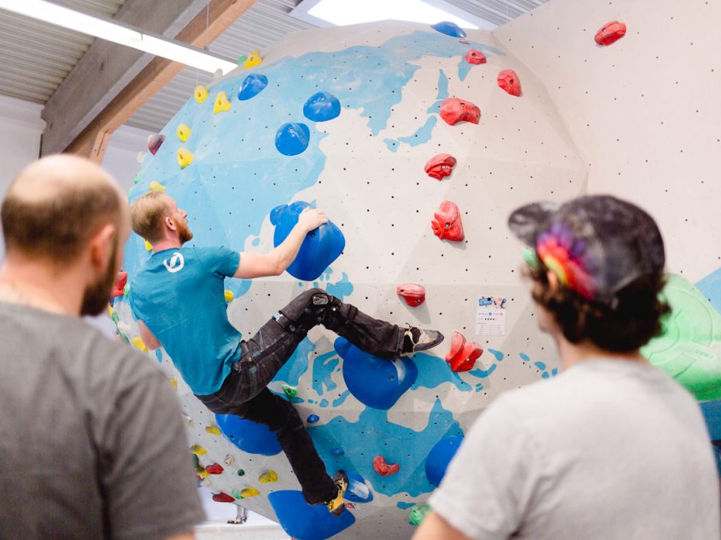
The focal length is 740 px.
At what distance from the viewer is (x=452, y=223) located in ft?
10.3

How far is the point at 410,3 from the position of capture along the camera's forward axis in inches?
233

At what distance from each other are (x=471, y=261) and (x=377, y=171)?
57 cm

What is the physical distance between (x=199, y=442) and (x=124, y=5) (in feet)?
14.8

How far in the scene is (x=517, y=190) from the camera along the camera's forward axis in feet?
10.9

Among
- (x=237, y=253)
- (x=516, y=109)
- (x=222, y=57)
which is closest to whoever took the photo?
(x=237, y=253)

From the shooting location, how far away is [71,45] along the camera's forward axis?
24.5 feet

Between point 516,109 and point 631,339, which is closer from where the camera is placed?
point 631,339

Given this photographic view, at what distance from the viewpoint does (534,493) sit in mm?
1183

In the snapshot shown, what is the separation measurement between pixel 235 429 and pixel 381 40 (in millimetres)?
2078

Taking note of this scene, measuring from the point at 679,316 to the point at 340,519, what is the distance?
71.6 inches

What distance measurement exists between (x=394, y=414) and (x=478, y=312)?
1.86ft

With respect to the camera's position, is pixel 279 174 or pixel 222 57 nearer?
pixel 279 174

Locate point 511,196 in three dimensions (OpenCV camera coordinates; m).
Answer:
(0.68, -0.33, 3.31)

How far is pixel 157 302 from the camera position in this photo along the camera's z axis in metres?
3.01

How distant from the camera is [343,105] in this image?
11.3ft

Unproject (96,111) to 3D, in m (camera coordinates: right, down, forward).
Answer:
(-2.92, -1.75, 8.11)

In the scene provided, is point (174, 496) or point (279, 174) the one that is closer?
point (174, 496)

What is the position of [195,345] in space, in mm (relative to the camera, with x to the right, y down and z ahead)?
(-676, 309, 3023)

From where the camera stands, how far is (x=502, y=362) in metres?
3.20

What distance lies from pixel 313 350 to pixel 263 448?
21.2 inches

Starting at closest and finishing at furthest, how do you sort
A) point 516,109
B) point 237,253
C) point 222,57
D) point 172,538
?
point 172,538 < point 237,253 < point 516,109 < point 222,57

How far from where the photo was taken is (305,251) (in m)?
3.17
